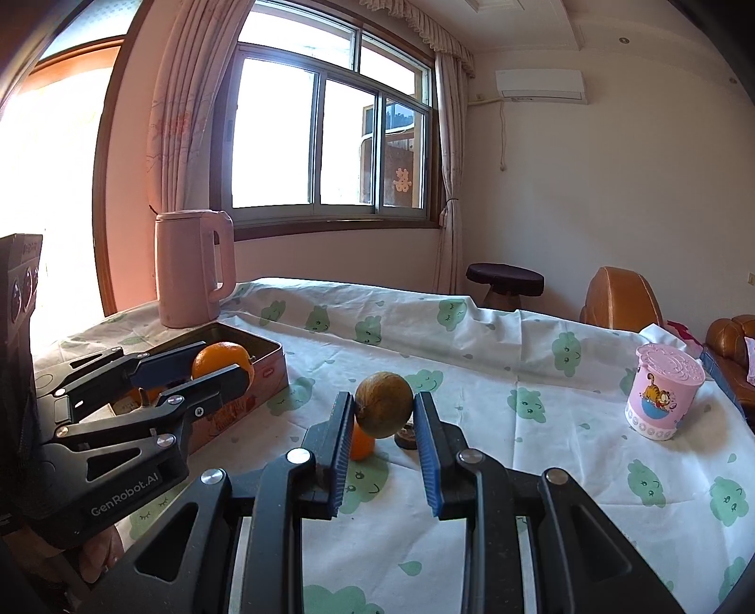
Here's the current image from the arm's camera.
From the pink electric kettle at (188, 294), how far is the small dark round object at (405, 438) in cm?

Approximately 45.7 centimetres

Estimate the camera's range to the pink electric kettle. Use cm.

Approximately 44.6 centimetres

